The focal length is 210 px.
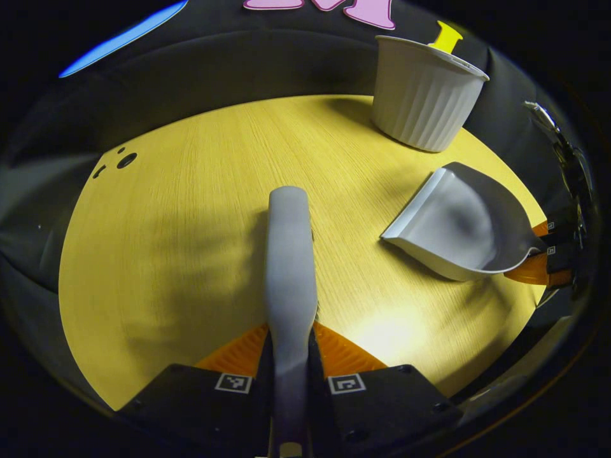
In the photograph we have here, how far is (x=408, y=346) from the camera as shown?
0.150m

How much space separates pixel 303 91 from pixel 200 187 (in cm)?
35.6

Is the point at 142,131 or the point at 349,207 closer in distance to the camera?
the point at 349,207

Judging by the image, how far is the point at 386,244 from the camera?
0.671 feet

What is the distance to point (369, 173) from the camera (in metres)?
0.264

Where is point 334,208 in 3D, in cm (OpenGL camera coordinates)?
(3.3, 2.7, -22.8)

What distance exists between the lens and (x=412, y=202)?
0.233 m

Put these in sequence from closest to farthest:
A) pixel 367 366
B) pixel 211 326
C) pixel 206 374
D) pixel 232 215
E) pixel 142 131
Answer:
pixel 206 374 → pixel 367 366 → pixel 211 326 → pixel 232 215 → pixel 142 131

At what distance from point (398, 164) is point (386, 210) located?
0.380ft

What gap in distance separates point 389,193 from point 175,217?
270 mm

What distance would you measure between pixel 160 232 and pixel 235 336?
0.521 feet

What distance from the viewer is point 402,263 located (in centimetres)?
19.5

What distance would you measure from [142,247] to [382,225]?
11.11 inches

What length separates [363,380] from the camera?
63 mm

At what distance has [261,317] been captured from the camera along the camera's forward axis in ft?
0.525

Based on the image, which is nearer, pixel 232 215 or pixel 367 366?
pixel 367 366

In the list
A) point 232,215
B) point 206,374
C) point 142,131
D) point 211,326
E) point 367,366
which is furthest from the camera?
point 142,131

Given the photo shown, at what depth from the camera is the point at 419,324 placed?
6.39 inches

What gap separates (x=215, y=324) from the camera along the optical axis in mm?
152

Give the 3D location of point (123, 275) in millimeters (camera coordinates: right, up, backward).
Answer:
(-212, -61, -160)

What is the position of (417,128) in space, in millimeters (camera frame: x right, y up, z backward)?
(192, 192, -268)

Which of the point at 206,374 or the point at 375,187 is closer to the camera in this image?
the point at 206,374

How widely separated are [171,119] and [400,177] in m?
0.445
